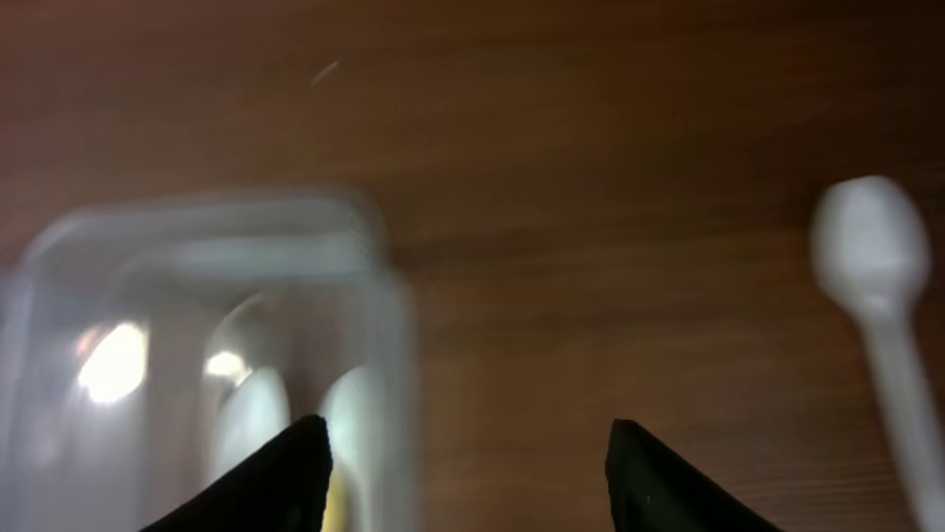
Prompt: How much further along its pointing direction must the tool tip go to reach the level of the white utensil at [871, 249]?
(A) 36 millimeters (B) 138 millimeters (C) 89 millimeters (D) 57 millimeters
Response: B

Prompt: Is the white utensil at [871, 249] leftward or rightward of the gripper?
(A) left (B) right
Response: B

